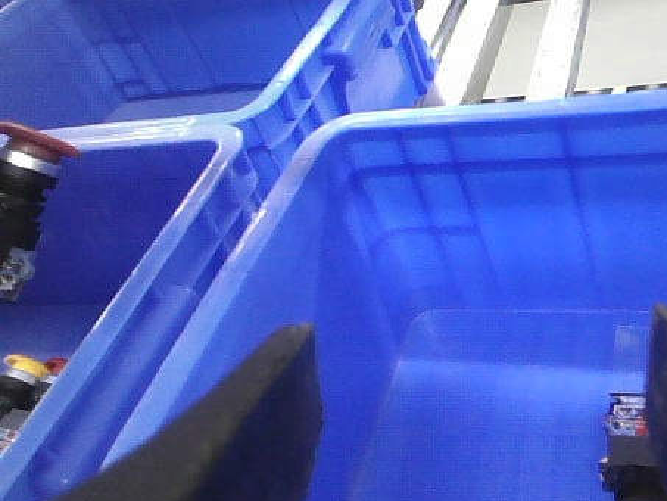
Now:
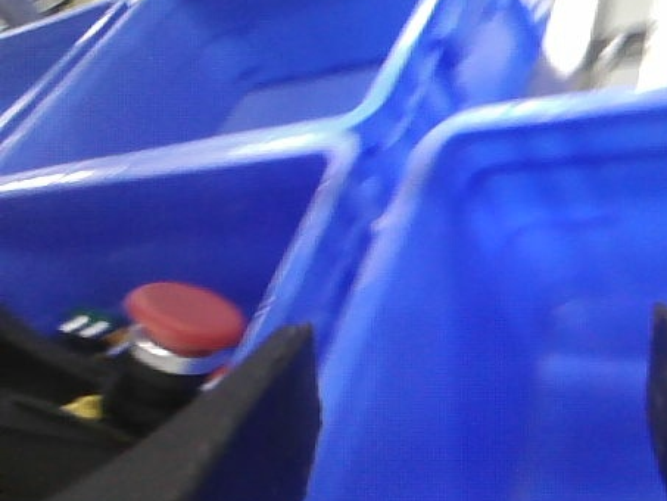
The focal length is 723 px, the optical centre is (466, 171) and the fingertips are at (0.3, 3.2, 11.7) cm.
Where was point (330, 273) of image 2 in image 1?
[202, 253]
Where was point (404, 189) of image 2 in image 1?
[286, 174]
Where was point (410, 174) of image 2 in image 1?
[294, 162]
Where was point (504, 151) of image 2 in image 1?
[386, 151]
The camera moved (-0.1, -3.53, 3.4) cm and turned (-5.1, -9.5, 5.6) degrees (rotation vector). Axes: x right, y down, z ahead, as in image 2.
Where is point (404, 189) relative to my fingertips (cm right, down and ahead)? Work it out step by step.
In image 1: (286, 174)
Lens distortion: small
Without the rotation = (286, 174) rotated by (5.1, 9.5, -5.6) degrees = (407, 122)
Parallax in y = 122 - 189 = -67 px
Pixels from centre = 122 - 171 = -49 px
Depth = (focal length · move down - pixels from centre · move ahead) / parallax = (723 · (-3.53) - (-49) · 3.4) / (-67) = (-2552.19 - (-166.6)) / (-67) = -2385.59 / (-67) = 35.6 cm
Right of the camera = (x - centre x) · depth / focal length = (404 - 466) · 35.6 / 723 = -3.1 cm
Down from the camera = (y - centre y) · depth / focal length = (189 - 171) · 35.6 / 723 = 0.9 cm
Offset = (right, down, depth) - fingertips = (-3.1, 0.9, 35.6) - (0.3, 3.2, 11.7) = (-3.4, -2.3, 23.9) cm
Would the fingertips close on that exact spot? no
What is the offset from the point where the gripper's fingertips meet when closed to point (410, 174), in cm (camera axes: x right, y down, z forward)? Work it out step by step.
In image 1: (294, 162)
Lens distortion: small
Without the rotation = (294, 162) rotated by (5.1, 9.5, -5.6) degrees = (413, 109)
Parallax in y = 109 - 174 = -65 px
Pixels from centre = 109 - 171 = -62 px
Depth = (focal length · move down - pixels from centre · move ahead) / parallax = (723 · (-3.53) - (-62) · 3.4) / (-65) = (-2552.19 - (-210.8)) / (-65) = -2341.39 / (-65) = 36.0 cm
Right of the camera = (x - centre x) · depth / focal length = (410 - 466) · 36.0 / 723 = -2.8 cm
Down from the camera = (y - centre y) · depth / focal length = (174 - 171) · 36.0 / 723 = 0.1 cm
Offset = (right, down, depth) - fingertips = (-2.8, 0.1, 36.0) - (0.3, 3.2, 11.7) = (-3.1, -3.1, 24.3) cm
Would the fingertips close on that exact spot? no
